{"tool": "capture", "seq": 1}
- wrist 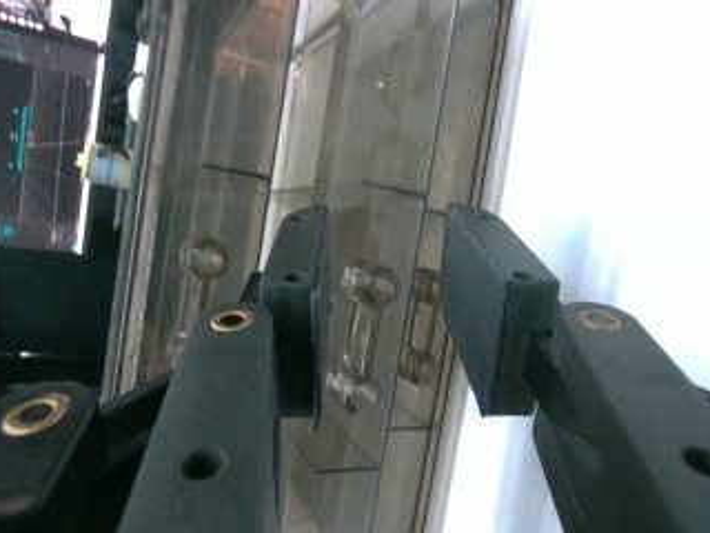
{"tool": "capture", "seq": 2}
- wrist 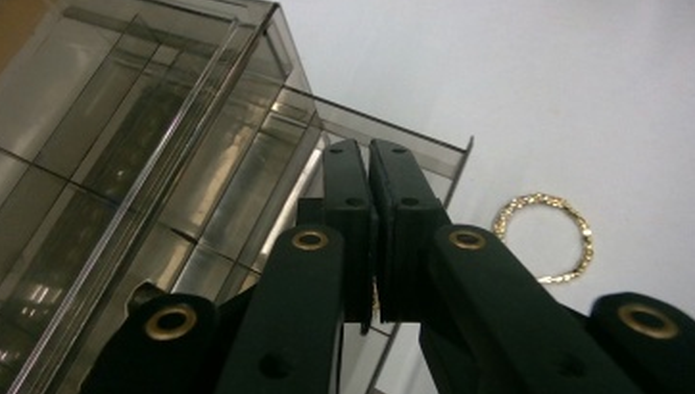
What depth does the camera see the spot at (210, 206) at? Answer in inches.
5.8
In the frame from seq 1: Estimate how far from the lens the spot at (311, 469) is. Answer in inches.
5.7
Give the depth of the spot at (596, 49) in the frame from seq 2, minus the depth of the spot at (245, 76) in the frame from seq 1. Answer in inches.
4.3
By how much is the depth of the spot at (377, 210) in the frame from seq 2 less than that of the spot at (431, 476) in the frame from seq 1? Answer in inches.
2.8
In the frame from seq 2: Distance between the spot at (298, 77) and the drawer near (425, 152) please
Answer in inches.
2.4
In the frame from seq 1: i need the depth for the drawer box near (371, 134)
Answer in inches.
5.5
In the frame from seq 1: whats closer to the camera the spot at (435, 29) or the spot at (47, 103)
spot at (435, 29)
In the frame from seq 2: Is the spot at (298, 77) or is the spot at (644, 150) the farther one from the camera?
spot at (644, 150)
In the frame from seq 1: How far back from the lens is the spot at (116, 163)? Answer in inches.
41.6
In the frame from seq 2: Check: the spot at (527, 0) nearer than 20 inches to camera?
yep
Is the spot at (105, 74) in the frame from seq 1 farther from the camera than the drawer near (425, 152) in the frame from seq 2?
yep
